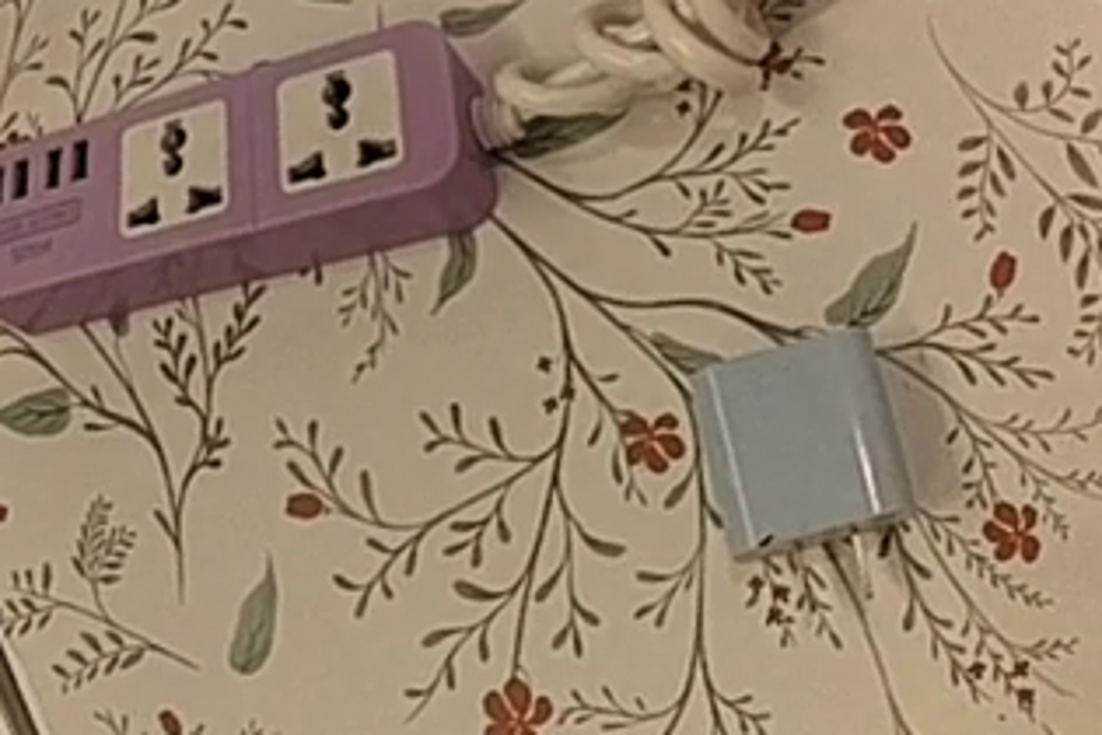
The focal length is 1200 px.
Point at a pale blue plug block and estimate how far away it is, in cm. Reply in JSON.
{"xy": [792, 421], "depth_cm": 24.7}
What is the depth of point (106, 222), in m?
0.31
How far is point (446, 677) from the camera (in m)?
0.28
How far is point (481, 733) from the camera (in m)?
0.27
